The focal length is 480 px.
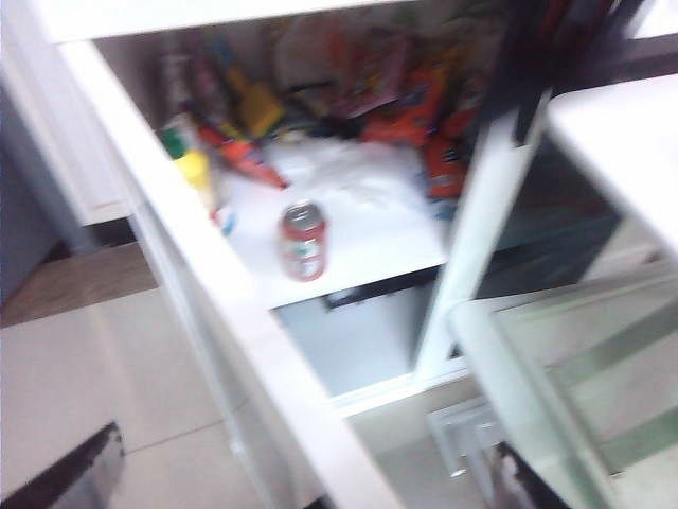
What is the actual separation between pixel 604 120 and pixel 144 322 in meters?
1.163

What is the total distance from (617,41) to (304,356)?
88.2 centimetres

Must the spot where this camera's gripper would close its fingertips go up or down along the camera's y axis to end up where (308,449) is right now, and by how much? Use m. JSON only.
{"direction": "down", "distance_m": 0.030}

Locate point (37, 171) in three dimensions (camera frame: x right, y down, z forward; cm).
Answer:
(-77.3, -21.0, 120.2)

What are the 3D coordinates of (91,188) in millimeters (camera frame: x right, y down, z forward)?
(-665, -175, 1255)

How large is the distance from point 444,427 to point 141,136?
99.5 centimetres

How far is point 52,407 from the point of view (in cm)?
112.0

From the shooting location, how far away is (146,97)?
0.775 m

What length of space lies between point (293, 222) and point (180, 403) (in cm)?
70.2

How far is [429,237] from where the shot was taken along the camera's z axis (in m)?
0.811

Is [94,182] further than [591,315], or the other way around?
[94,182]

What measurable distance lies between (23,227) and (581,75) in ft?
4.452

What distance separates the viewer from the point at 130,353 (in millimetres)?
1218

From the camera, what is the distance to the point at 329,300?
121.4 centimetres

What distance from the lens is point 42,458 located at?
1.044 metres

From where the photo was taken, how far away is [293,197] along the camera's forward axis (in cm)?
84.0

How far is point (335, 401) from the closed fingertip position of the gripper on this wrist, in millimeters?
1027

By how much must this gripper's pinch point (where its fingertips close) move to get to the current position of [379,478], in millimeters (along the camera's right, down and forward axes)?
(20, 37, 68)

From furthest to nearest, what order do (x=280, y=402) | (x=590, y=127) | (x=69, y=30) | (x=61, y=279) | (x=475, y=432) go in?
1. (x=61, y=279)
2. (x=475, y=432)
3. (x=590, y=127)
4. (x=69, y=30)
5. (x=280, y=402)

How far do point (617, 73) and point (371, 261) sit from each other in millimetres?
412

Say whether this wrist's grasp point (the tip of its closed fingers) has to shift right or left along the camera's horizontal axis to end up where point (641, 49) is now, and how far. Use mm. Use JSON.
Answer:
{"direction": "right", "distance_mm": 330}

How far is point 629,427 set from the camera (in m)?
0.673

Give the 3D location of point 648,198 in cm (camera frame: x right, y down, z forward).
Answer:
(26.5, -5.0, 42.6)

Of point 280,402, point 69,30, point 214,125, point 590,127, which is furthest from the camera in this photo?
point 214,125

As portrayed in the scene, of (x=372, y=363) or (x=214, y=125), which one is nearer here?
(x=214, y=125)

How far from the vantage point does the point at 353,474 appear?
0.164 meters
